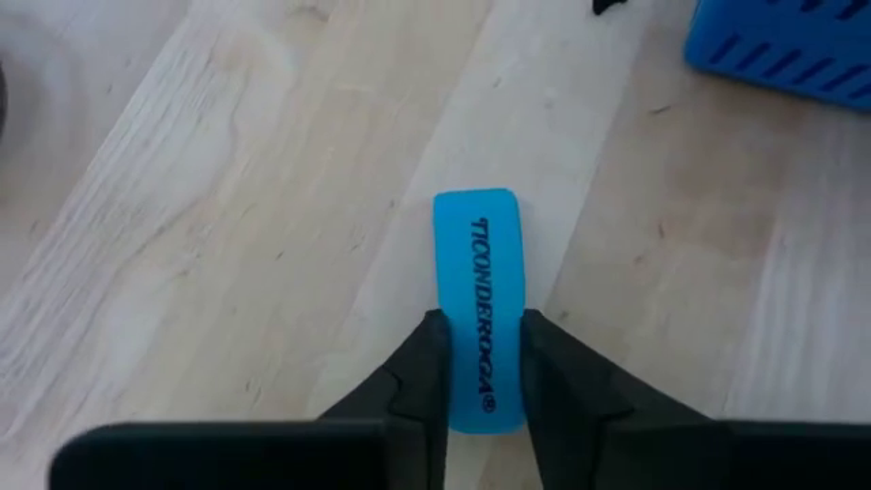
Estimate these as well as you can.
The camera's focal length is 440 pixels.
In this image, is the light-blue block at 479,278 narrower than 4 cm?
yep

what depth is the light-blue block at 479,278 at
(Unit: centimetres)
Its depth is about 10.3 cm.

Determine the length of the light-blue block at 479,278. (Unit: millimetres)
About 55 mm, I think.

